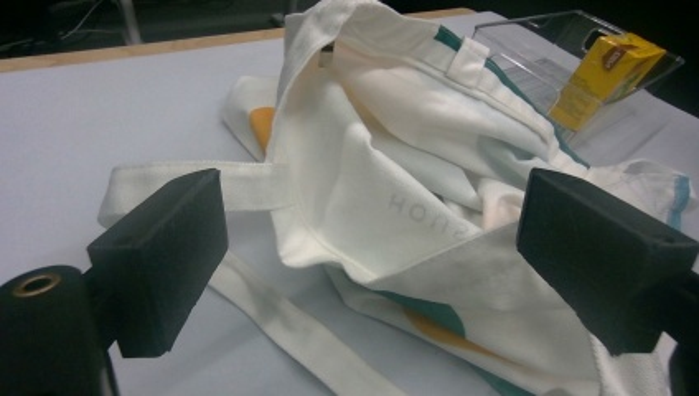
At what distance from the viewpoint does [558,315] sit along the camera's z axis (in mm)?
171

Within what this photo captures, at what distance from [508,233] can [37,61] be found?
462mm

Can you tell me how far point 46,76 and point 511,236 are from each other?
1.317ft

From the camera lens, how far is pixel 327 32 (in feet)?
0.603

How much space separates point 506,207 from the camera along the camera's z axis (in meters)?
0.261

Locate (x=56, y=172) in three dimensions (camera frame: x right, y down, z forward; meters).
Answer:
(-0.209, -0.018, 0.253)

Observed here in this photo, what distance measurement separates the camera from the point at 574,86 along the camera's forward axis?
352 mm

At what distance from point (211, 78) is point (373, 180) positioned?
258 mm

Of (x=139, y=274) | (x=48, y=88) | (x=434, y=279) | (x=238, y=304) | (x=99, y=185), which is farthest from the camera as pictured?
(x=48, y=88)

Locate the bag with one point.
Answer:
(396, 165)

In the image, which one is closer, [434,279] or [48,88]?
[434,279]

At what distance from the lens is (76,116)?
294mm

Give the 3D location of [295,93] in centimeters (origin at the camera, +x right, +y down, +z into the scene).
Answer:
(-3.3, -6.4, 21.7)

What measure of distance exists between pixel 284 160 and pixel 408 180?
0.229 ft

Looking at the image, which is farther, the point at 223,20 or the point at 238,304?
the point at 223,20

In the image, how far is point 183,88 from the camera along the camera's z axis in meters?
0.348

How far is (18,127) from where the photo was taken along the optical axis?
0.274 meters

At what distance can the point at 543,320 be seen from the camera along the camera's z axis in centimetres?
17.5
